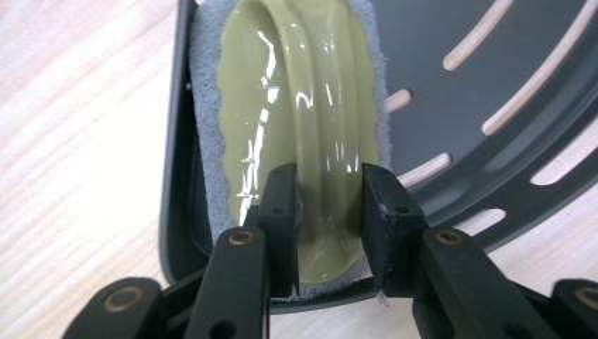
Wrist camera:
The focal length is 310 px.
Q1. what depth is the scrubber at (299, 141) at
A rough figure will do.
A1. 4 inches

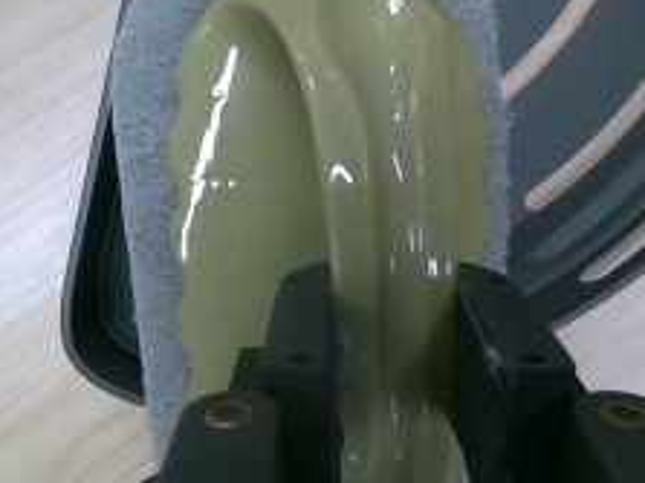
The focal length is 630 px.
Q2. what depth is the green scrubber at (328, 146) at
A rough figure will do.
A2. 4 inches

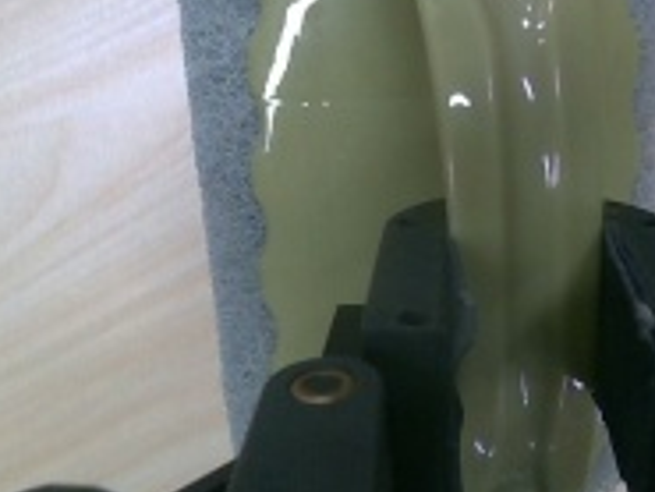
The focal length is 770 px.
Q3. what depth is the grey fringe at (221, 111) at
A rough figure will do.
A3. 5 inches

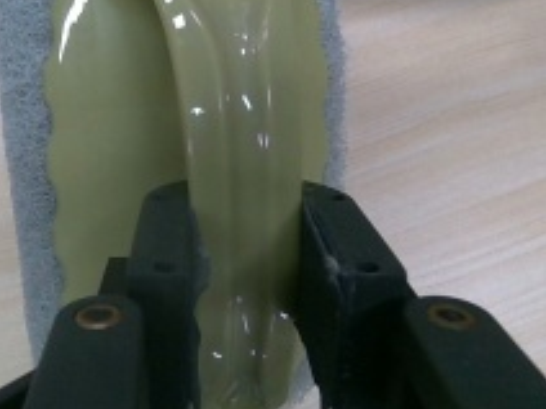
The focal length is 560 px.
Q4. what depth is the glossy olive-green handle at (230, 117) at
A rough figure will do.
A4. 4 inches

